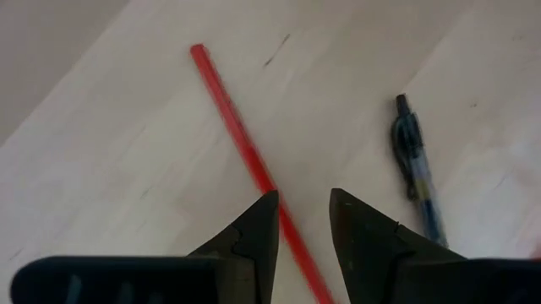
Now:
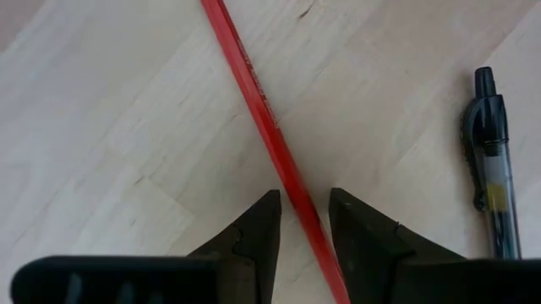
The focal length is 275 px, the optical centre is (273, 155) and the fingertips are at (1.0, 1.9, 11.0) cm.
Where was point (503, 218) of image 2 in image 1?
[430, 206]
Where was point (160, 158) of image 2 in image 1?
[161, 175]
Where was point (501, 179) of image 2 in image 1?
[423, 175]
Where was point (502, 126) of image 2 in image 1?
[417, 136]
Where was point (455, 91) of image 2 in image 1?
[383, 112]
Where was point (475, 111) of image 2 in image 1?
[398, 126]
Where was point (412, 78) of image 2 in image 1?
[351, 104]
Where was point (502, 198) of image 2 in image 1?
[425, 189]
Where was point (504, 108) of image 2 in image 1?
[417, 123]
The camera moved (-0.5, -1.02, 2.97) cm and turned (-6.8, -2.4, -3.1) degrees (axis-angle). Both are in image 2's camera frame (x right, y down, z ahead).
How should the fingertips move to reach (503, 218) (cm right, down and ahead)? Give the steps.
Match in image 1: (430, 206)
Lens distortion: small
With the camera's turn undone = (430, 206) rotated by (6.8, 2.4, 3.1) degrees = (441, 182)
Shift in x = 441 - 503 = -62 px
Pixels from centre = 441 - 273 = 168 px
Depth = (focal length * move right - pixels from centre * move ahead) / shift = (275 * (-0.5) - 168 * 2.97) / (-62) = (-137.5 - 498.96) / (-62) = -636.46 / (-62) = 10.3 cm
Right of the camera: about 8.8 cm
Down from the camera: about 2.4 cm
Offset = (right, down, depth) - fingertips = (8.8, 2.4, 10.3) - (1.0, 1.9, 11.0) = (7.8, 0.5, -0.7) cm
Between the fingers? no
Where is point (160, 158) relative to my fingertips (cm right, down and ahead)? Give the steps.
Match in image 1: (161, 175)
Lens distortion: small
With the camera's turn undone = (161, 175) rotated by (6.8, 2.4, 3.1) degrees = (174, 137)
Shift in y = 137 - 158 = -21 px
Pixels from centre = 137 - 155 = -18 px
Depth = (focal length * move down - pixels from centre * move ahead) / shift = (275 * (-1.02) - (-18) * 2.97) / (-21) = (-280.5 - (-53.46)) / (-21) = -227.04 / (-21) = 10.8 cm
Right of the camera = (x - centre x) * depth / focal length = (160 - 273) * 10.8 / 275 = -4.4 cm
Down from the camera = (y - centre y) * depth / focal length = (158 - 155) * 10.8 / 275 = 0.1 cm
Offset = (right, down, depth) - fingertips = (-4.4, 0.1, 10.8) - (1.0, 1.9, 11.0) = (-5.4, -1.8, -0.2) cm
Between the fingers? no
